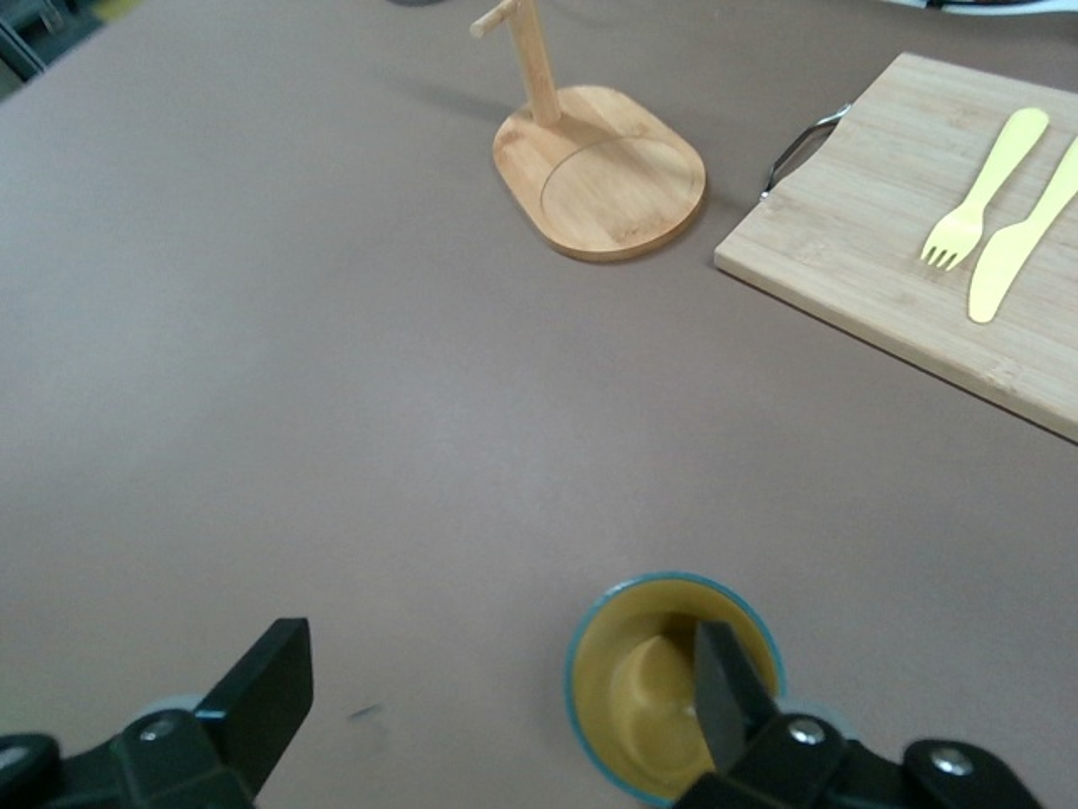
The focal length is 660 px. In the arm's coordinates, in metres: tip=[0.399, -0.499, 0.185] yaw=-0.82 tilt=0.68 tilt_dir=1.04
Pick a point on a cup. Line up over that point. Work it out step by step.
Cup: at (630, 686)
Where the gripper would land: (580, 713)
Offset right in the picture ≈ 0.018 m
Offset up in the picture ≈ 0.012 m
Picture right, in the arm's axes = (cos(yaw), sin(yaw)) = (cos(-0.82), sin(-0.82)) = (0.682, -0.731)
Picture up, in the arm's axes = (-sin(yaw), cos(yaw)) = (0.731, 0.682)
Move = offset right × picture right + offset up × picture up = 0.018 × (0.682, -0.731) + 0.012 × (0.731, 0.682) = (0.021, -0.005) m
Goal = tip + move = (0.399, -0.499) + (0.021, -0.005) = (0.420, -0.504) m
Distance to move = √(0.021² + (-0.005)²) = 0.022 m
Already lined up (within 0.02 m)? 0.022 ≥ 0.02, so no
